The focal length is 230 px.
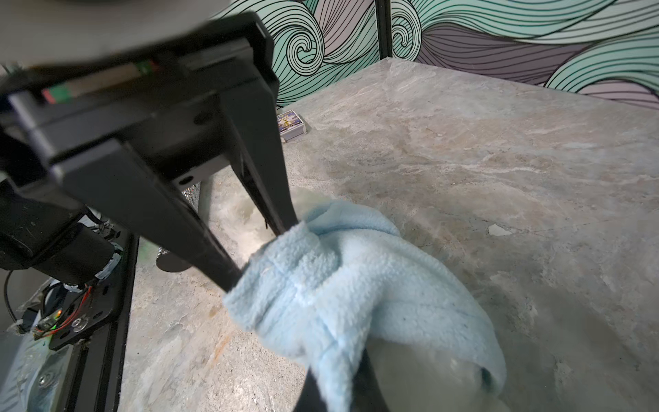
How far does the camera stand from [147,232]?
7.5cm

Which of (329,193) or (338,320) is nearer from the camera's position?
(338,320)

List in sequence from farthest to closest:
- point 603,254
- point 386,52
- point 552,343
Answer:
1. point 386,52
2. point 603,254
3. point 552,343

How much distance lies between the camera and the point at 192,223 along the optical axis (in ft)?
0.268

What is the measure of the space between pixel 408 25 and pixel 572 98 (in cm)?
43.8

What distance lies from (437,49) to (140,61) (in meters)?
0.692

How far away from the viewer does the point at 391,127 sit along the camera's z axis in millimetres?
436

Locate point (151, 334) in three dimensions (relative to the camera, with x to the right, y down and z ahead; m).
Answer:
(-0.210, 0.138, 0.258)

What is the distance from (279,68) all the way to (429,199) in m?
0.535

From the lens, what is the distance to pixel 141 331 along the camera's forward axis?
26.4cm

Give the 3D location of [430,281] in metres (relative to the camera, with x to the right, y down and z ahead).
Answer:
(0.035, 0.028, 0.089)

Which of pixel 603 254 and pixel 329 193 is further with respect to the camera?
pixel 329 193

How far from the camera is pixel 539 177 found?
0.932ft

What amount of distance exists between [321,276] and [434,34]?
700 mm

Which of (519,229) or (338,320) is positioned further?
(519,229)

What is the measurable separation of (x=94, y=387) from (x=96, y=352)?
4.0cm

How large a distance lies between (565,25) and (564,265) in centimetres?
41.2

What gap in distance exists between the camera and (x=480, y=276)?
22.2cm

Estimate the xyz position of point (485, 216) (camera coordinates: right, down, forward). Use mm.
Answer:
(166, 15, 264)

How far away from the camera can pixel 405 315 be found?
0.082 m

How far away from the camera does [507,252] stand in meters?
0.232

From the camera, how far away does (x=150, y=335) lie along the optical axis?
258mm

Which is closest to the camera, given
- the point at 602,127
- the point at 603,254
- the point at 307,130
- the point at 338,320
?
the point at 338,320
